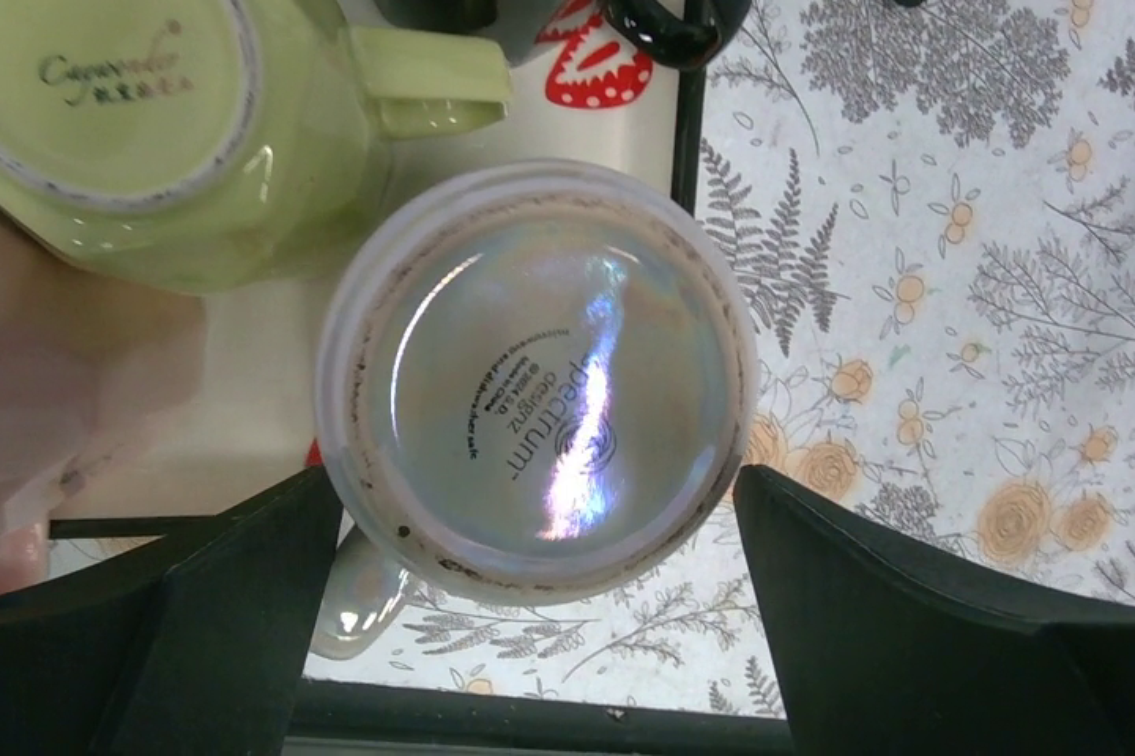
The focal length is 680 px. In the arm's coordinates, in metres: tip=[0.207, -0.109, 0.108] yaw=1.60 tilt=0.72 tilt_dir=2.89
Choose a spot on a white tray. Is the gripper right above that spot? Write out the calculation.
White tray: pixel (240, 441)
Going straight down, the gripper lands at: (541, 470)
Offset right in the picture: about -0.081 m
Offset up in the picture: about -0.014 m (measured parallel to the ground, though from here the point appears above the landing spot)
Picture right, in the arm's axes = (cos(yaw), sin(yaw)) = (cos(1.60), sin(1.60)) = (-0.029, 1.000)
Picture up, in the arm's axes = (-sin(yaw), cos(yaw)) = (-1.000, -0.029)
Move = offset right * picture right + offset up * picture up = -0.081 * (-0.029, 1.000) + (-0.014) * (-1.000, -0.029) = (0.016, -0.081) m
Target = tip + move = (0.207, -0.109) + (0.016, -0.081) = (0.223, -0.190) m
Distance to move = sqrt(0.016^2 + (-0.081)^2) = 0.083 m
Lined up (within 0.02 m)? 0.083 >= 0.02, so no
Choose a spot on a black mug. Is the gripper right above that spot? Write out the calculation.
Black mug: pixel (680, 43)
Going straight down, the gripper lands at: (541, 470)
Offset right in the picture: about 0.061 m
Offset up in the picture: about 0.113 m
Picture right, in the arm's axes = (cos(yaw), sin(yaw)) = (cos(1.60), sin(1.60)) = (-0.029, 1.000)
Picture up, in the arm's axes = (-sin(yaw), cos(yaw)) = (-1.000, -0.029)
Move = offset right * picture right + offset up * picture up = 0.061 * (-0.029, 1.000) + 0.113 * (-1.000, -0.029) = (-0.115, 0.058) m
Target = tip + move = (0.207, -0.109) + (-0.115, 0.058) = (0.092, -0.051) m
Distance to move = sqrt((-0.115)^2 + 0.058^2) = 0.129 m
Lined up (within 0.02 m)? 0.129 >= 0.02, so no
